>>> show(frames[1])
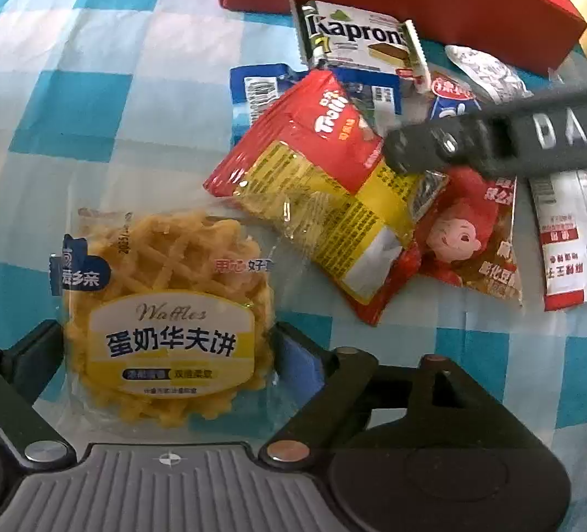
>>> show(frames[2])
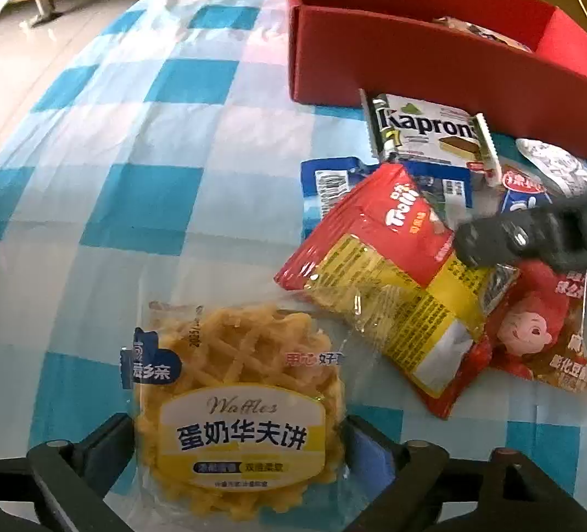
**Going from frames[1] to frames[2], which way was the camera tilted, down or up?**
up

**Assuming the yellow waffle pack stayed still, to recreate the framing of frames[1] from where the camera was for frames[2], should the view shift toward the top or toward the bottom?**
toward the bottom

